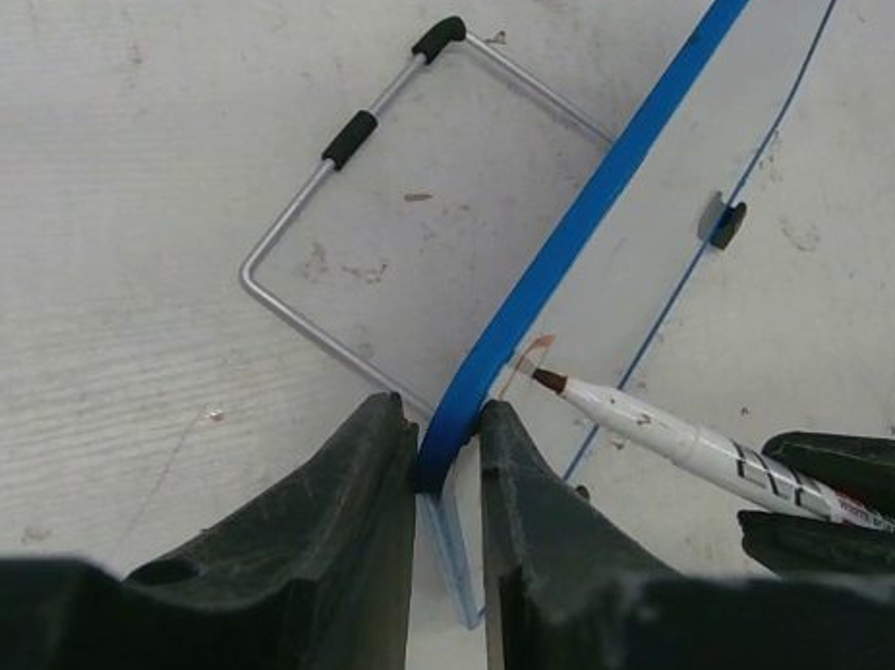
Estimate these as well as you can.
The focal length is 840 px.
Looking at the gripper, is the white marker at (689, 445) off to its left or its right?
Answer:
right
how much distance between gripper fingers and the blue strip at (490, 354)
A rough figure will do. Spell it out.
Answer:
two centimetres
